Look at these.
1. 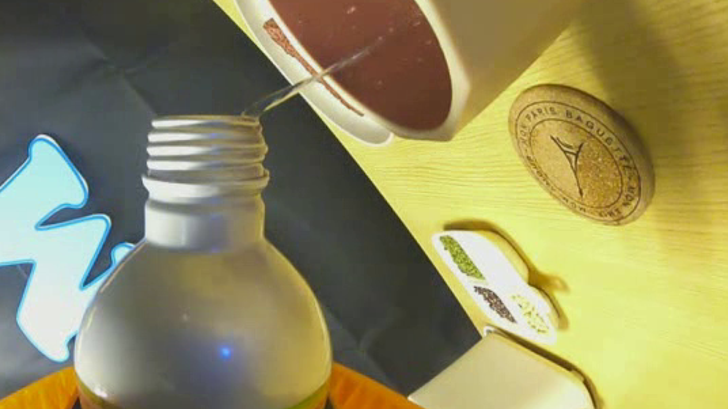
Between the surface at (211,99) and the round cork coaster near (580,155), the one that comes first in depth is the round cork coaster near (580,155).
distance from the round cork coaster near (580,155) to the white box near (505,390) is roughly 32.7 centimeters
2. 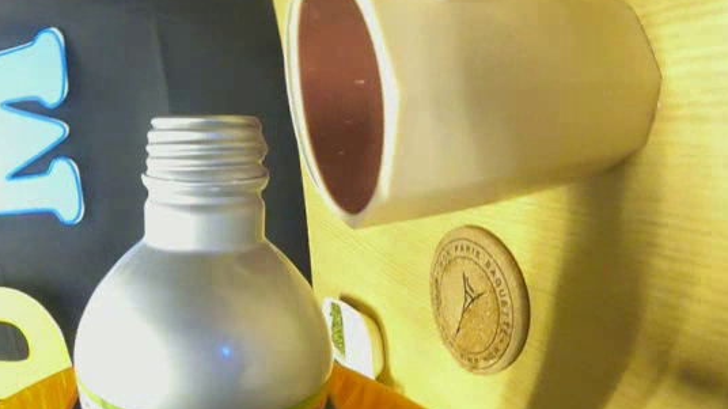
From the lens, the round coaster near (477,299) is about 26.5 centimeters away.
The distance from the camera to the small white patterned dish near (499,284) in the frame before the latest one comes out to 44.6 centimeters.
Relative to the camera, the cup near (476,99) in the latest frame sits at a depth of 10.5 centimeters.
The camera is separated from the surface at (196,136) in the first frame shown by 8.8 centimeters.
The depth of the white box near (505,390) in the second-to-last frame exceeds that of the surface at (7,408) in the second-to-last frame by 36.2 centimeters.
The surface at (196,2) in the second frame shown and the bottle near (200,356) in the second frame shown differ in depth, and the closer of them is the bottle near (200,356) in the second frame shown.
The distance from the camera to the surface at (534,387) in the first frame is 42.2 centimeters.
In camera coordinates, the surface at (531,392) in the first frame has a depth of 41.8 centimeters.
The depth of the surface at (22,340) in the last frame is 56.2 centimeters.
